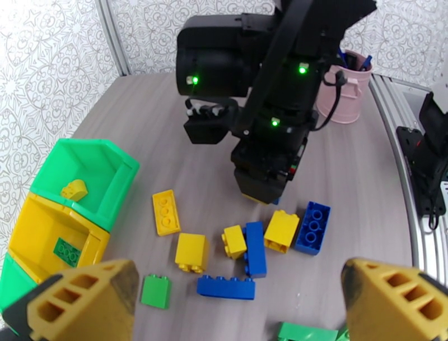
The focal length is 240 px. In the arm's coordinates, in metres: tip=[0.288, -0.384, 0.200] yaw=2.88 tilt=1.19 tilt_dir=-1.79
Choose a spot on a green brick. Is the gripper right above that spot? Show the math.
Green brick: pixel (70, 252)
Where the gripper would land: (251, 308)
Gap right in the picture ≈ -0.262 m
Gap up in the picture ≈ 0.045 m
Picture right, in the arm's axes = (cos(yaw), sin(yaw)) = (cos(2.88), sin(2.88)) = (-0.966, 0.259)
Picture up, in the arm's axes = (-sin(yaw), cos(yaw)) = (-0.259, -0.966)
Move = gap right * picture right + gap up * picture up = -0.262 * (-0.966, 0.259) + 0.045 * (-0.259, -0.966) = (0.241, -0.111) m
Target = tip + move = (0.288, -0.384) + (0.241, -0.111) = (0.529, -0.495) m
Length of the move = sqrt(0.241^2 + (-0.111)^2) = 0.265 m
Lined up (within 0.02 m)? 0.265 >= 0.02, so no
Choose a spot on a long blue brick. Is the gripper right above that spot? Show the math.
Long blue brick: pixel (225, 287)
Where the gripper would land: (251, 308)
Gap right in the picture ≈ -0.026 m
Gap up in the picture ≈ 0.023 m
Picture right, in the arm's axes = (cos(yaw), sin(yaw)) = (cos(2.88), sin(2.88)) = (-0.966, 0.259)
Picture up, in the arm's axes = (-sin(yaw), cos(yaw)) = (-0.259, -0.966)
Move = gap right * picture right + gap up * picture up = -0.026 * (-0.966, 0.259) + 0.023 * (-0.259, -0.966) = (0.019, -0.029) m
Target = tip + move = (0.288, -0.384) + (0.019, -0.029) = (0.307, -0.413) m
Length of the move = sqrt(0.019^2 + (-0.029)^2) = 0.035 m
Lined up (within 0.02 m)? 0.035 >= 0.02, so no
